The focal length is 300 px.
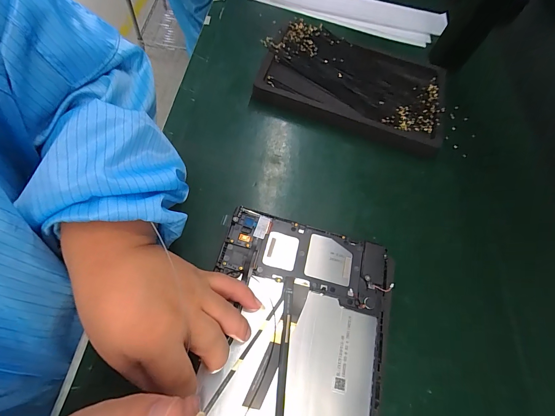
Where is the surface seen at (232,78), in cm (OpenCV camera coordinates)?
(-6.0, -17.0, 38.9)

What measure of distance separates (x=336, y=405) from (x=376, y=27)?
511mm

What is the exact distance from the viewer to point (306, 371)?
0.227 meters

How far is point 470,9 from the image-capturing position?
0.381 m

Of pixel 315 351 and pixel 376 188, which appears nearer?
pixel 315 351

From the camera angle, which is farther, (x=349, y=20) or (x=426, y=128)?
(x=349, y=20)

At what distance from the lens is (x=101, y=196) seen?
0.191 metres

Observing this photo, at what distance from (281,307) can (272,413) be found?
7.4 centimetres

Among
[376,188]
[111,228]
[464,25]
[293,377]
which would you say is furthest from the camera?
[464,25]

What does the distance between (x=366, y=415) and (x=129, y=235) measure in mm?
215

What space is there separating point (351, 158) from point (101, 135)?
263 mm

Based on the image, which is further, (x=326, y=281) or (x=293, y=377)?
(x=326, y=281)

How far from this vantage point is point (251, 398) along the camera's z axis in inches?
8.48

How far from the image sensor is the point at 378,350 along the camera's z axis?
9.48 inches

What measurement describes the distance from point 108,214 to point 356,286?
0.662ft

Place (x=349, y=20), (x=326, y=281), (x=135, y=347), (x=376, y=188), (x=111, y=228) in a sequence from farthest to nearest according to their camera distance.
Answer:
(x=349, y=20) > (x=376, y=188) > (x=326, y=281) > (x=111, y=228) > (x=135, y=347)

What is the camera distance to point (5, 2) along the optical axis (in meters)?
0.161

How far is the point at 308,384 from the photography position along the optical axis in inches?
8.82

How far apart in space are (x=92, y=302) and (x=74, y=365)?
92 mm

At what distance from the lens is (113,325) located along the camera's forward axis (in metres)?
0.178

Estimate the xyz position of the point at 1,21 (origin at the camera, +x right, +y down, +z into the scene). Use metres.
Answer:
(-0.151, -0.102, 0.161)

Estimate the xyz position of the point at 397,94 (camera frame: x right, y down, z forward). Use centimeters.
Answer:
(15.7, -14.8, 38.7)

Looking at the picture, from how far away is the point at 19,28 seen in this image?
0.167 meters
